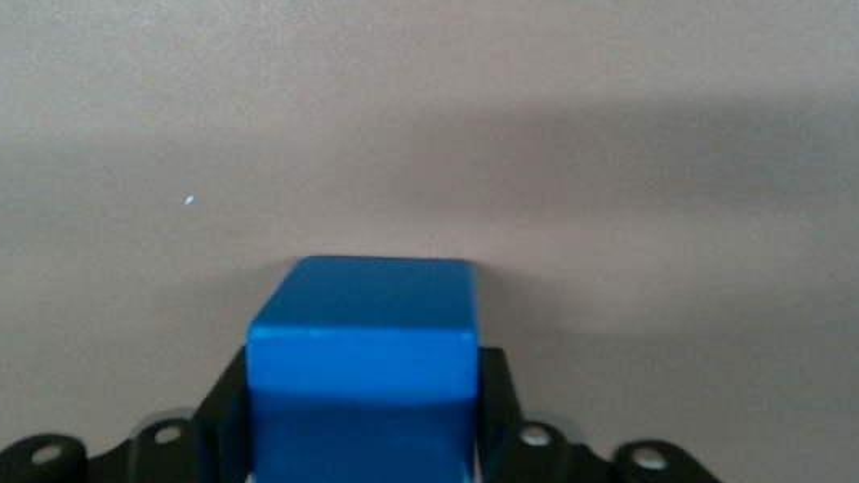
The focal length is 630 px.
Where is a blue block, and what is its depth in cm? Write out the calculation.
Location: (365, 342)
Endpoints: (250, 397), (476, 397)
Apparent span = 476 − 250 = 226 px
True span ≈ 4.8 cm
Depth = focal length × true span / apparent span = 630 × 4.8 / 226 = 13.4 cm
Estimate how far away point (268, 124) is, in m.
0.171
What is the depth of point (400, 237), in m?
0.173
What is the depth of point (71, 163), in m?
0.178
